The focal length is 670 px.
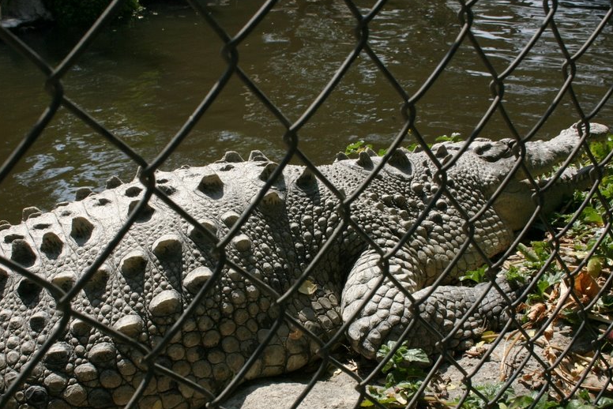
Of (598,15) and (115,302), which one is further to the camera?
(598,15)

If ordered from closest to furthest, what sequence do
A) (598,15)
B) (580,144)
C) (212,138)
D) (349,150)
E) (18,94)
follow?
(580,144) < (349,150) < (212,138) < (18,94) < (598,15)

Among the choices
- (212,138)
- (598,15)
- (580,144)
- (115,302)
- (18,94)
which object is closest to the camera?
(580,144)

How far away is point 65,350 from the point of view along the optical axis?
2.92 metres

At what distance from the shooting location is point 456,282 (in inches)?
163

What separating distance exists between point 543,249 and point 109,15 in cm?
308

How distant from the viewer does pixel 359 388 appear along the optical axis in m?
1.68

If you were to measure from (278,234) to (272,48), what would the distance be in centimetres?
696

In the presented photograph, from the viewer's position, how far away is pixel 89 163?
21.8 ft

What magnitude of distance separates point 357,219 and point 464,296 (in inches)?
29.7

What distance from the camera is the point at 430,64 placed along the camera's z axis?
29.3ft

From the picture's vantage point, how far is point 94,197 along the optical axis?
3.54 meters

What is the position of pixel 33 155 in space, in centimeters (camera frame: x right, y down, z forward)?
(-285, -51, 693)

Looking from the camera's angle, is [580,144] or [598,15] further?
[598,15]

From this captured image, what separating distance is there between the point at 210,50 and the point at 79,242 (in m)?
7.61

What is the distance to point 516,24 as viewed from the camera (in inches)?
411

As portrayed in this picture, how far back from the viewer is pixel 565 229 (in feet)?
7.24

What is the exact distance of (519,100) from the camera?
7521mm

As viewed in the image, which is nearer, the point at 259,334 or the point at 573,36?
the point at 259,334

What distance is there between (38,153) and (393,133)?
3.73 m

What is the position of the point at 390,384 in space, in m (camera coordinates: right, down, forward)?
(0.36, 0.77, 2.84)

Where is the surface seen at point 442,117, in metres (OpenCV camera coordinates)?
(1.47, -0.94, 7.26)

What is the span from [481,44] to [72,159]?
5706 mm
